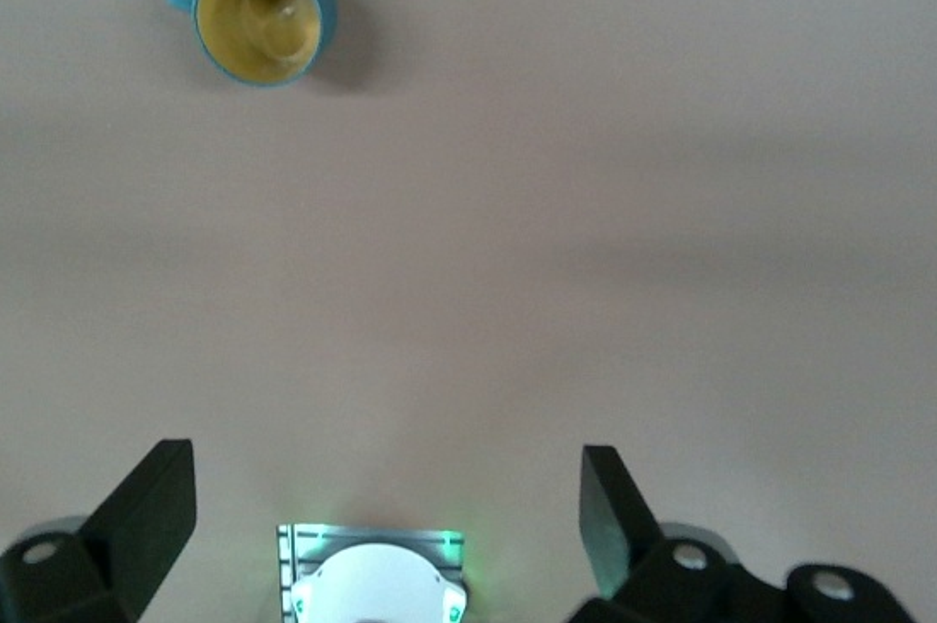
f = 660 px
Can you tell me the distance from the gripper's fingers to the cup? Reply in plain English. That's about 421 mm.
